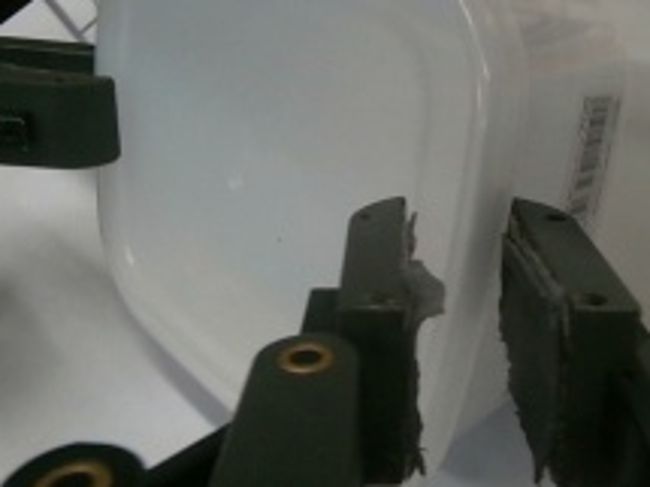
[INFO] lens-to-container at (288, 140) distance: 139 mm.
[INFO] camera proximity the point at (213, 74) vs the point at (279, 43): The point at (279, 43).
[INFO] the point at (569, 291) or the point at (89, 234) in front: The point at (569, 291).
[INFO] 3D distance between the point at (89, 234) and the container at (288, 140): 174 mm.
